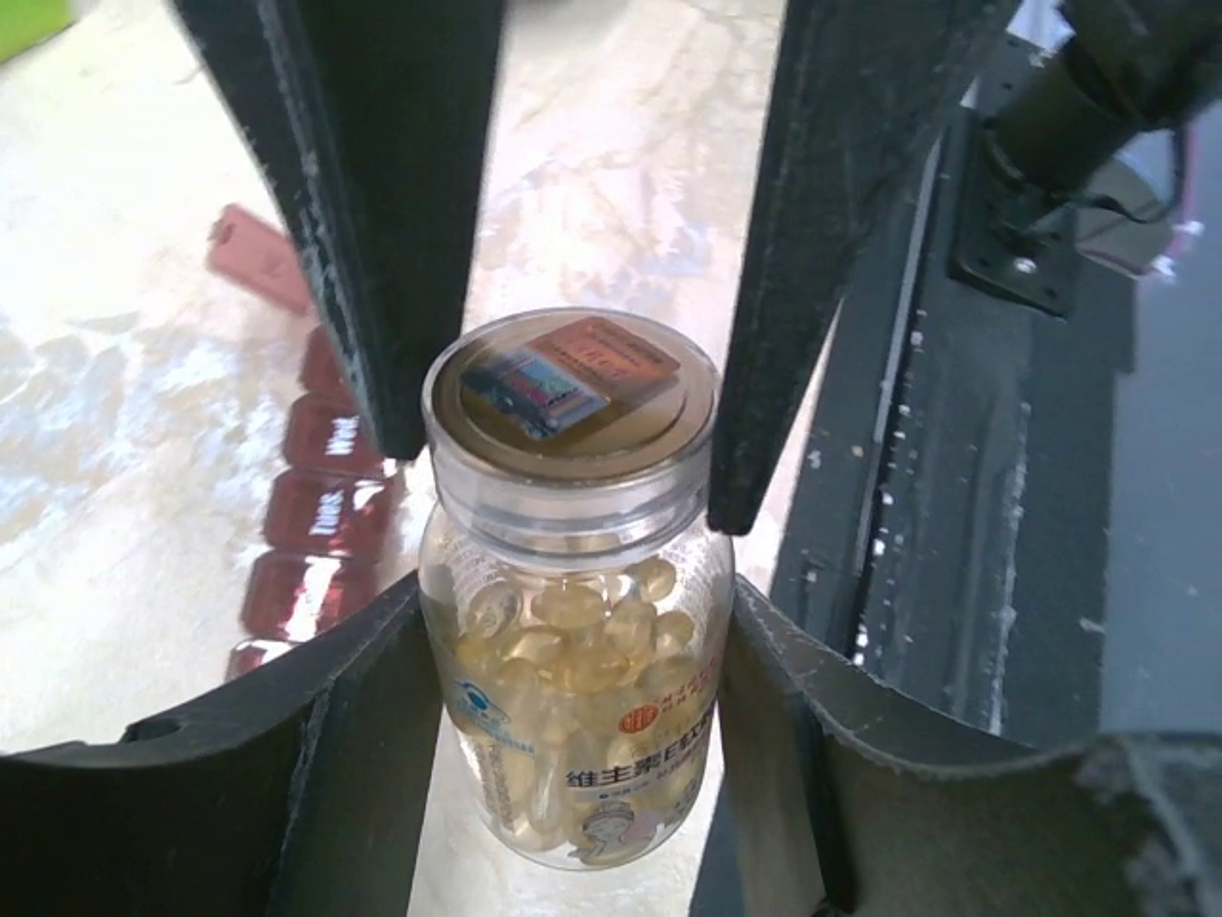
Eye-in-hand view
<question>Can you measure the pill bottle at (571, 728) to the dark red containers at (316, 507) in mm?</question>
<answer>~171mm.</answer>
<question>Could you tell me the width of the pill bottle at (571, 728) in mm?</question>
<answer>~47mm.</answer>
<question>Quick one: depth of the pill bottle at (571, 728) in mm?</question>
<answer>~108mm.</answer>
